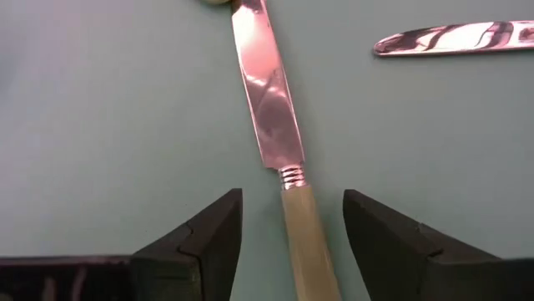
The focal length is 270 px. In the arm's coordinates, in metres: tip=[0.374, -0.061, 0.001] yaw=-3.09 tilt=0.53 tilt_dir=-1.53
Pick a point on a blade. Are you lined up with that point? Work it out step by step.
Blade: at (271, 92)
Where the gripper would land: (294, 200)
Gap right in the image ≈ -0.009 m
Gap up in the image ≈ 0.047 m
Image right, in the arm's axes = (cos(yaw), sin(yaw)) = (cos(-3.09), sin(-3.09)) = (-0.999, -0.052)
Image up, in the arm's axes = (-sin(yaw), cos(yaw)) = (0.052, -0.999)
Move = gap right × image right + gap up × image up = -0.009 × (-0.999, -0.052) + 0.047 × (0.052, -0.999) = (0.011, -0.046) m
New position = tip + move = (0.374, -0.061) + (0.011, -0.046) = (0.385, -0.107) m
Length of the move = √(0.011² + (-0.046)²) = 0.047 m
Lined up (within 0.02 m)? 0.047 ≥ 0.02, so no
